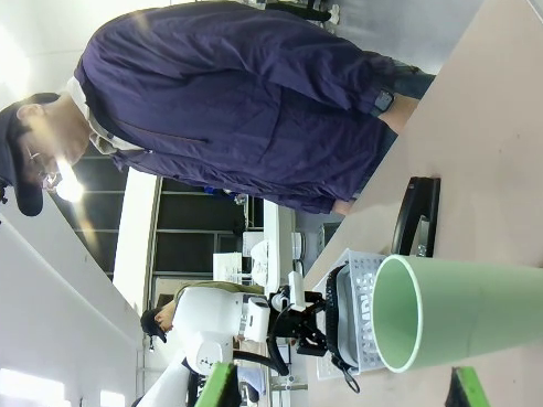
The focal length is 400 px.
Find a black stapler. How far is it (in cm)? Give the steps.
Location: (421, 203)
Edge pixels: (413, 241), (420, 178)
Span in the image = √((420 - 413)² + (241 - 178)²) = 63 px
Actual span ≈ 8.6 cm
Depth = focal length × actual span / span in the image = 400 × 8.6 / 63 = 54.6 cm
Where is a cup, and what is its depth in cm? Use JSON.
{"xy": [440, 311], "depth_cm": 25.1}
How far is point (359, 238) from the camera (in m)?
0.84
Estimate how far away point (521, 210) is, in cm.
36.2
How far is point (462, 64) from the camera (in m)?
0.45
